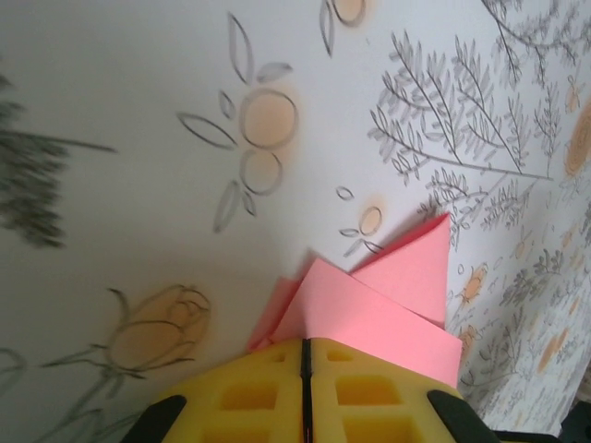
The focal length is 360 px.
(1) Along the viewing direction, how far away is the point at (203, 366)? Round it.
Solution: Depth: 0.08 m.
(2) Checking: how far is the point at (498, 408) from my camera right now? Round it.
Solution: Somewhere near 0.26 m.
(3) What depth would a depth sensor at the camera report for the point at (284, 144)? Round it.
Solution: Roughly 0.07 m from the viewpoint.
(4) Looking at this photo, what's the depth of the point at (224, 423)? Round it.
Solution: I'd say 0.06 m.
